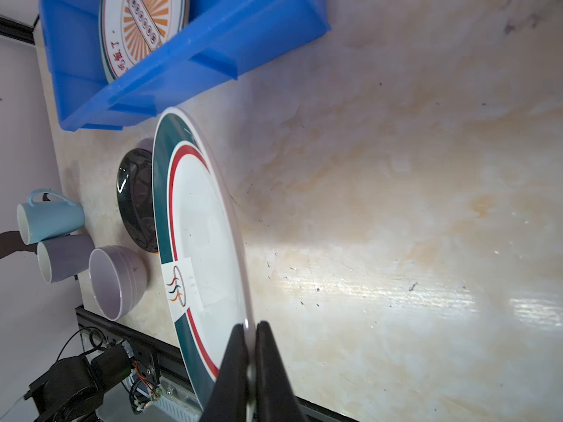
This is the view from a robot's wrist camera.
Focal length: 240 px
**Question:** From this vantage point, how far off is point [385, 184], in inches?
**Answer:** Depth: 8.0 in.

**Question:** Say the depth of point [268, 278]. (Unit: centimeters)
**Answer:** 27.5 cm, roughly.

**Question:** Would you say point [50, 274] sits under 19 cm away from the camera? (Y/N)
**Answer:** N

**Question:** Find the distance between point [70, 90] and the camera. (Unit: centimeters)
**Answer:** Around 29.2 cm.

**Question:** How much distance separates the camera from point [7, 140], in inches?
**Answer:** The camera is 20.4 in from point [7, 140].

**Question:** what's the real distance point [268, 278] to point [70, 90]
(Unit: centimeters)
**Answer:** approx 36.3 cm

